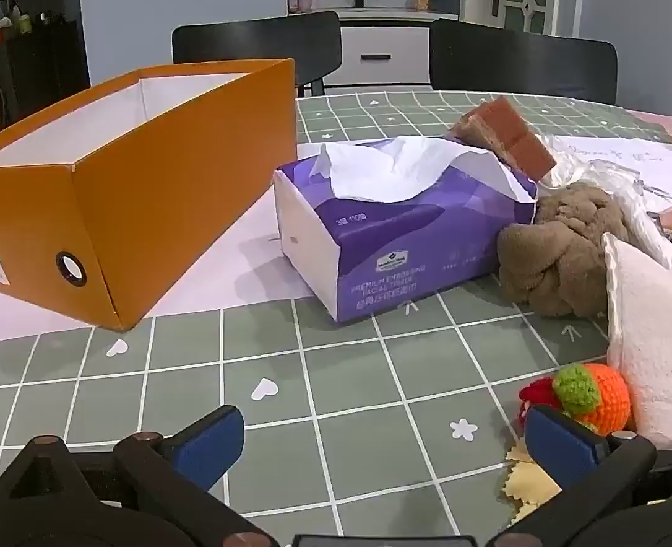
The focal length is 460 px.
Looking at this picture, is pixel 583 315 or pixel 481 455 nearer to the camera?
pixel 481 455

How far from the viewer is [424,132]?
0.580m

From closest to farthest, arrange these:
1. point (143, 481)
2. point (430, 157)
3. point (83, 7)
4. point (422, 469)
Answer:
point (143, 481) → point (422, 469) → point (430, 157) → point (83, 7)

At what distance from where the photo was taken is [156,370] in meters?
0.256

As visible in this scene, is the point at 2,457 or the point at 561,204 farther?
the point at 561,204

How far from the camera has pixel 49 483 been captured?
0.240 feet

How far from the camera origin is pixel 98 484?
81mm

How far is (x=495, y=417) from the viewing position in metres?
0.219

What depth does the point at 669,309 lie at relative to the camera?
19.9 cm

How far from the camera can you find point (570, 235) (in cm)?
26.9

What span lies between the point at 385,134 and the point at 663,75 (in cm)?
80.7

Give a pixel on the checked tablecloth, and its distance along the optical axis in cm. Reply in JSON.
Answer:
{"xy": [319, 381], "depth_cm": 24.6}

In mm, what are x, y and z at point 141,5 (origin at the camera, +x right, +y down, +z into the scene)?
(-858, -1144, 1615)

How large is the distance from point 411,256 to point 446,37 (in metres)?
0.717

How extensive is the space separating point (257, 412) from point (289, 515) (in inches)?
2.42

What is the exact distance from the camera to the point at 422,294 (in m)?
0.292

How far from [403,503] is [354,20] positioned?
2.094 m

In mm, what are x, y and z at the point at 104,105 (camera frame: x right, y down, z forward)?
(-264, -190, 452)
